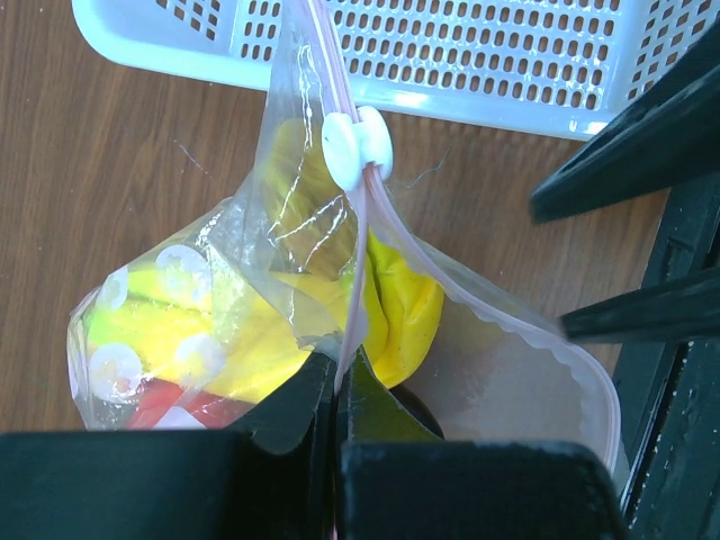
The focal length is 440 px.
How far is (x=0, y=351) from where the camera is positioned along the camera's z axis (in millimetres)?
382

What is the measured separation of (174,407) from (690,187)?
12.84 inches

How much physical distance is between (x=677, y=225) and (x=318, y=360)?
0.914 feet

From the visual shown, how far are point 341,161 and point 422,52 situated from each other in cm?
25.4

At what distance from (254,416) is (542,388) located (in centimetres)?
26.7

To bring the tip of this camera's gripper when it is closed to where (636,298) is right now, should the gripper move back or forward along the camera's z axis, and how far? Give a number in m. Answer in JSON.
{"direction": "back", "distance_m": 0.063}

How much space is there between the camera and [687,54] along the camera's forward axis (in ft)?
0.261

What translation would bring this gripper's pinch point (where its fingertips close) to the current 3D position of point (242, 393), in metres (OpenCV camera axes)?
(-0.041, 0.022, 0.023)

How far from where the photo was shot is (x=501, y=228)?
0.302 meters

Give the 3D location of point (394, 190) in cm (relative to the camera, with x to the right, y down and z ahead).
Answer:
(1.9, -5.9, 31.5)

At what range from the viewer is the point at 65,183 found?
0.364m

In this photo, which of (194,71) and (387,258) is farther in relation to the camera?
(194,71)

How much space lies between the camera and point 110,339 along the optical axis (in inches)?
7.79

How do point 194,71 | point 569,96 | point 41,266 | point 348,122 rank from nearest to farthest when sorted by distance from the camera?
point 348,122
point 194,71
point 569,96
point 41,266

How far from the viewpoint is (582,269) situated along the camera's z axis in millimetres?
294

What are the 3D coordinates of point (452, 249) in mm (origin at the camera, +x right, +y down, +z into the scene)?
(60, -17, 309)

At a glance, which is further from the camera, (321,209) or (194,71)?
(194,71)

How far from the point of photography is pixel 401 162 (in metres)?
0.313

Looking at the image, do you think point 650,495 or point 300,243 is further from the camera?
point 650,495

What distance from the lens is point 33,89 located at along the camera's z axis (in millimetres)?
365

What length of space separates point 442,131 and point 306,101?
15.3cm

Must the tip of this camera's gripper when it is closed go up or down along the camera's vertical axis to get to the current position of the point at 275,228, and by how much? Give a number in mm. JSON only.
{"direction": "up", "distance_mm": 43}

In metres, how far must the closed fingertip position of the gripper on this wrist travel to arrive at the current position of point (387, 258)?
0.039

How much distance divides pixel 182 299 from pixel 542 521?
0.617ft

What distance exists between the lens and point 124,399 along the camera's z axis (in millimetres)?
192

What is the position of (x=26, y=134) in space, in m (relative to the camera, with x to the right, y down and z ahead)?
(-0.290, -0.118, 0.368)

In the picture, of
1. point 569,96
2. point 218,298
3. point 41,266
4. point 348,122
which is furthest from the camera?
point 41,266
